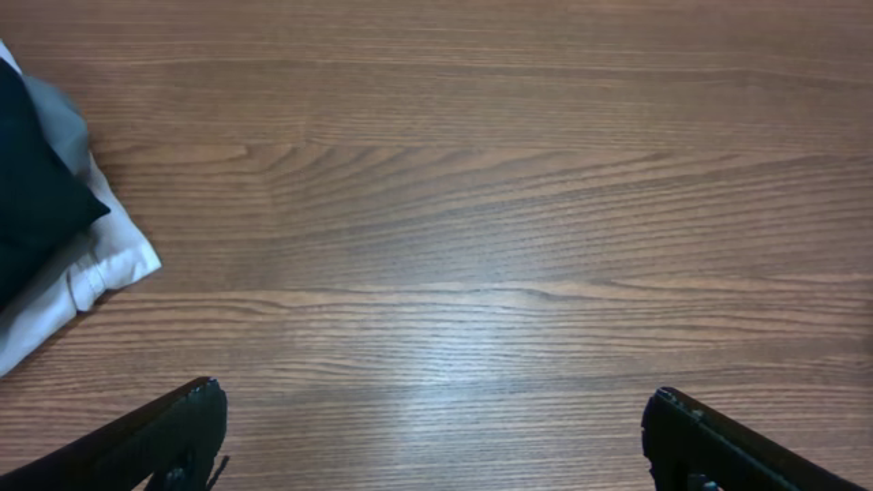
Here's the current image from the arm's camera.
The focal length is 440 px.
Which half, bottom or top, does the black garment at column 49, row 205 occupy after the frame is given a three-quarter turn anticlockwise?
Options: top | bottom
top

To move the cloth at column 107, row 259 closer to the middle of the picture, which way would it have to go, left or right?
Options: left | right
right

